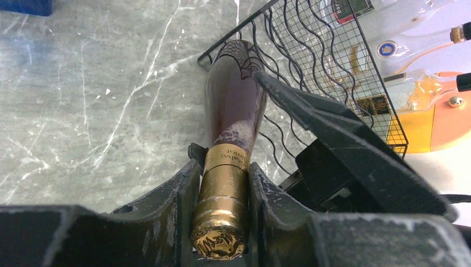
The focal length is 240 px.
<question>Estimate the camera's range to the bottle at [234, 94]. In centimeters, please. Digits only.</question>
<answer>17.3</answer>
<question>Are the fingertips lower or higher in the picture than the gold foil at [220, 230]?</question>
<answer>higher</answer>
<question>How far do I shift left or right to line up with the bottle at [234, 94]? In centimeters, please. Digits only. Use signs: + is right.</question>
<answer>+0.5</answer>
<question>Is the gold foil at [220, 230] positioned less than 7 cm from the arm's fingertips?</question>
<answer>no</answer>
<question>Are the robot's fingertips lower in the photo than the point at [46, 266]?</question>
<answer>no</answer>
